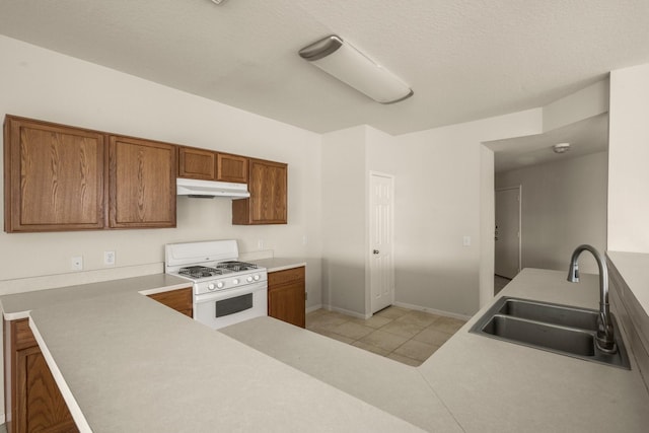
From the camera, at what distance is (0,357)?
2.16m

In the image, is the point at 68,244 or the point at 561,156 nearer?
the point at 68,244

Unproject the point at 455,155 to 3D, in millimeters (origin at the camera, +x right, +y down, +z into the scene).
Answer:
(1783, -826, 4242)

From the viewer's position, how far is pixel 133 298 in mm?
1587

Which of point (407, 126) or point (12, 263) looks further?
point (407, 126)

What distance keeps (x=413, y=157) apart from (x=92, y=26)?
152 inches

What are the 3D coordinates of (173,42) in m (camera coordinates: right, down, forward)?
(-1.09, -1.26, 2.25)

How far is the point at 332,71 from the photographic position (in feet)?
8.20

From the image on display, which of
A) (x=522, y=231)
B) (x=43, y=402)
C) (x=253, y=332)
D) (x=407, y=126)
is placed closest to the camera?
(x=253, y=332)

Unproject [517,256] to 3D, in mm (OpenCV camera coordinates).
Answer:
(3945, 808, 6379)

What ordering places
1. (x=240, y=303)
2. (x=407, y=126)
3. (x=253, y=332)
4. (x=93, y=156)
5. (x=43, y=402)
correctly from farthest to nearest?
(x=407, y=126) > (x=240, y=303) > (x=93, y=156) > (x=43, y=402) > (x=253, y=332)

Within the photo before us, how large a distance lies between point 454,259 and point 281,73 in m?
3.22

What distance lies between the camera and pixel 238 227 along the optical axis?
3.68 meters

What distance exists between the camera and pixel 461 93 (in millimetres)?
3174

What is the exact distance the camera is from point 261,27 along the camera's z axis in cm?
208

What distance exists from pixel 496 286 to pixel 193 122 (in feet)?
19.4

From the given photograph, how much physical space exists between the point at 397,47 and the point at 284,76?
3.34 ft

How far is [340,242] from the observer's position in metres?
4.52

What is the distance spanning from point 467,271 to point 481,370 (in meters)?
3.37

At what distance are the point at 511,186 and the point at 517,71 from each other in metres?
4.58

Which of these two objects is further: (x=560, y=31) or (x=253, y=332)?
(x=560, y=31)

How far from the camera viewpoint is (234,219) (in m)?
3.59

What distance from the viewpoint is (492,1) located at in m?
1.82
